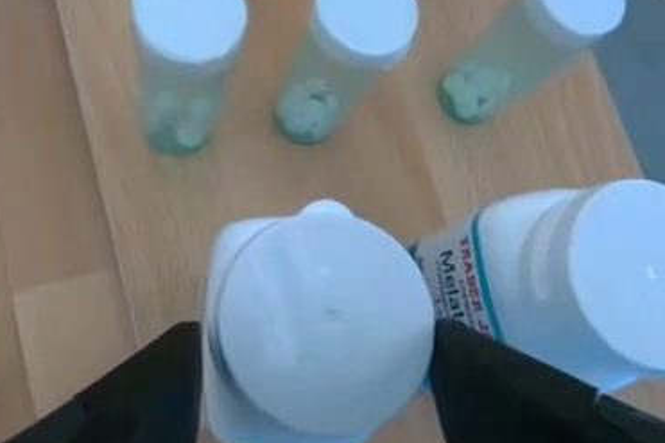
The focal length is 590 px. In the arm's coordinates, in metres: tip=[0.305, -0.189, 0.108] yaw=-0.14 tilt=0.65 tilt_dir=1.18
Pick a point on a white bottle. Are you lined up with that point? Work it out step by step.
White bottle: pixel (318, 302)
Spot straight below the gripper: (317, 356)
Gap right in the picture ≈ -0.003 m
Gap up in the picture ≈ 0.008 m
Picture right, in the arm's axes = (cos(yaw), sin(yaw)) = (cos(-0.14), sin(-0.14)) = (0.990, -0.140)
Picture up, in the arm's axes = (-sin(yaw), cos(yaw)) = (0.140, 0.990)
Move = gap right × picture right + gap up × picture up = -0.003 × (0.990, -0.140) + 0.008 × (0.140, 0.990) = (-0.002, 0.008) m
New position = tip + move = (0.305, -0.189) + (-0.002, 0.008) = (0.303, -0.181) m
Distance to move = √((-0.002)² + 0.008²) = 0.008 m
Lined up (within 0.02 m)? 0.008 < 0.02, so yes
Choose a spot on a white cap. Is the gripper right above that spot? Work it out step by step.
White cap: pixel (364, 15)
Spot straight below the gripper: (317, 356)
Gap right in the picture ≈ 0.016 m
Gap up in the picture ≈ 0.082 m
Picture right, in the arm's axes = (cos(yaw), sin(yaw)) = (cos(-0.14), sin(-0.14)) = (0.990, -0.140)
Picture up, in the arm's axes = (-sin(yaw), cos(yaw)) = (0.140, 0.990)
Move = gap right × picture right + gap up × picture up = 0.016 × (0.990, -0.140) + 0.082 × (0.140, 0.990) = (0.027, 0.079) m
New position = tip + move = (0.305, -0.189) + (0.027, 0.079) = (0.332, -0.110) m
Distance to move = √(0.027² + 0.079²) = 0.083 m
Lined up (within 0.02 m)? 0.083 ≥ 0.02, so no
